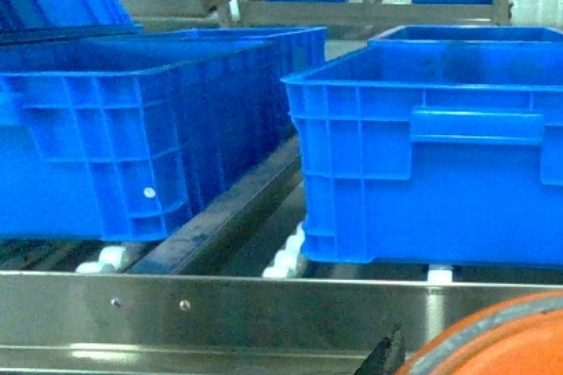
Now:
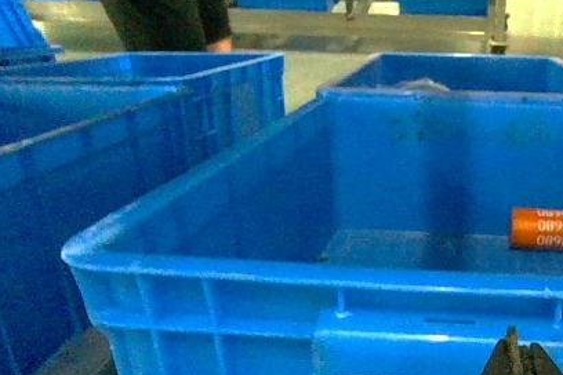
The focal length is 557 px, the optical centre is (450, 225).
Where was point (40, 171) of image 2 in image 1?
[207, 78]
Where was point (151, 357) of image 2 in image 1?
[321, 139]
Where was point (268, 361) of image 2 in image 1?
[384, 138]
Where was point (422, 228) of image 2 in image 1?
hidden
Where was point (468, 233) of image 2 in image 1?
hidden
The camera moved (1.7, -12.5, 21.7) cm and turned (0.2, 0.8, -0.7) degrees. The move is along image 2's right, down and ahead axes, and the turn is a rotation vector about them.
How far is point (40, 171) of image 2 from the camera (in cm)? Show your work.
Same point in image 1: (207, 78)
Lens distortion: small
Corrected for the turn = (207, 78) rotated by (-0.2, -0.8, 0.7) degrees = (200, 76)
Shift in x = 200 - 40 = 160 px
Pixels from centre = 200 - 450 = -250 px
Depth = (focal length * move right - pixels from centre * move ahead) / shift = (557 * 1.7 - (-250) * 21.7) / 160 = (946.9 - (-5425)) / 160 = 6371.9 / 160 = 39.8 cm
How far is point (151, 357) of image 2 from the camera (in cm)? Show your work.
Same point in image 1: (321, 139)
Lens distortion: small
Corrected for the turn = (321, 139) rotated by (-0.2, -0.8, 0.7) degrees = (314, 139)
Shift in y = 139 - 357 = -218 px
Pixels from centre = 139 - 225 = -86 px
Depth = (focal length * move down - pixels from centre * move ahead) / shift = (557 * (-12.5) - (-86) * 21.7) / (-218) = (-6962.5 - (-1866.2)) / (-218) = -5096.3 / (-218) = 23.4 cm
